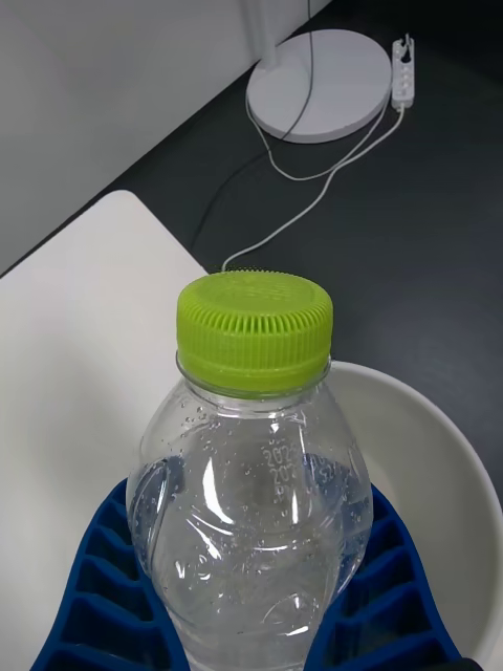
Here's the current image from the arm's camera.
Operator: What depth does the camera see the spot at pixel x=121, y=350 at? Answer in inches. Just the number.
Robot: 22.9
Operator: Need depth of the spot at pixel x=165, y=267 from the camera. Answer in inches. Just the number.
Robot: 24.2
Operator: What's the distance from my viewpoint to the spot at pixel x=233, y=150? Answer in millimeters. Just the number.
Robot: 1638
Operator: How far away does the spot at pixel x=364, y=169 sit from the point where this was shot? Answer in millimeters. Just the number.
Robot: 1481
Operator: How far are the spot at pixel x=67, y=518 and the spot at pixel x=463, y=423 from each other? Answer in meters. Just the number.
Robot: 1.021
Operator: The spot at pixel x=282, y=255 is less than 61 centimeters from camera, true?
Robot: no
